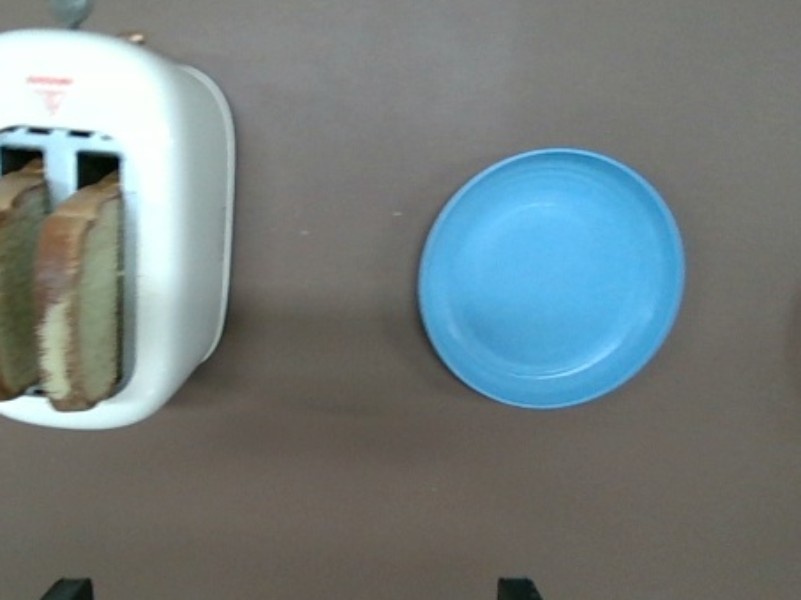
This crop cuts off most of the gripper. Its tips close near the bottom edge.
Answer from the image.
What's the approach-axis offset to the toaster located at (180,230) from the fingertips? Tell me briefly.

Around 0.228 meters to go.

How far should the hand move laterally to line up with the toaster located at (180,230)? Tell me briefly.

Around 0.079 meters to the left.

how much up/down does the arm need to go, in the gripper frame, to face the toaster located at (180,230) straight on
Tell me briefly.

Shift 0.101 meters up to line up.

